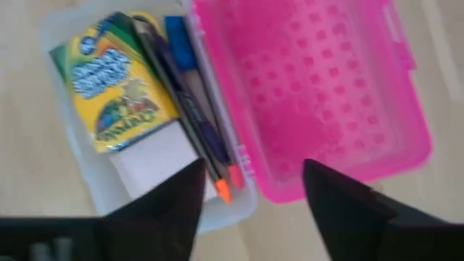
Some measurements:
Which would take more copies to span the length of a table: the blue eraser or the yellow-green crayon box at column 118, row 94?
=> the blue eraser
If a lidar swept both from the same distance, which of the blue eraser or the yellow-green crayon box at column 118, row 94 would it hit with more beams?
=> the yellow-green crayon box
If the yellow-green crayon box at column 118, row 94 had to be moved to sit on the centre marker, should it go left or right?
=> right
